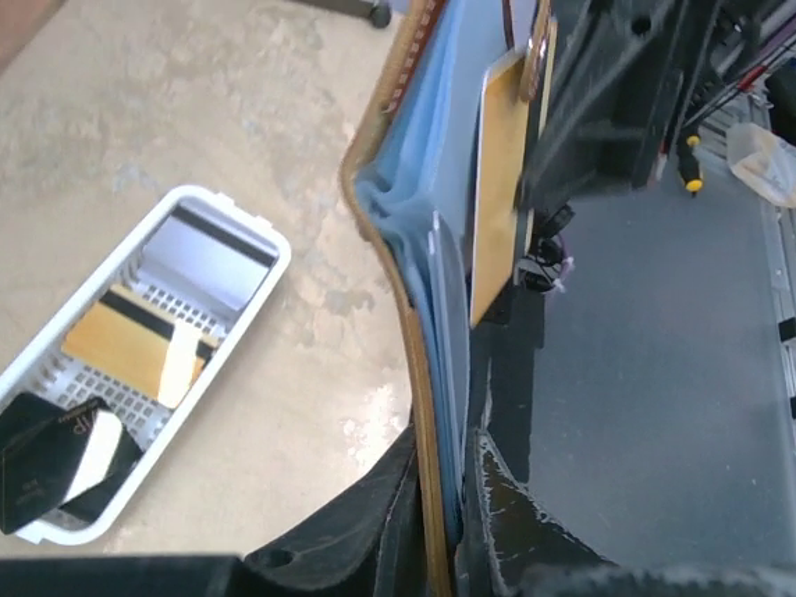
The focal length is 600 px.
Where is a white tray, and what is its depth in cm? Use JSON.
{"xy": [46, 375], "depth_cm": 41.8}
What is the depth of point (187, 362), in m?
0.440
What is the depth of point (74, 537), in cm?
36.7
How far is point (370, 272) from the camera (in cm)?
57.9
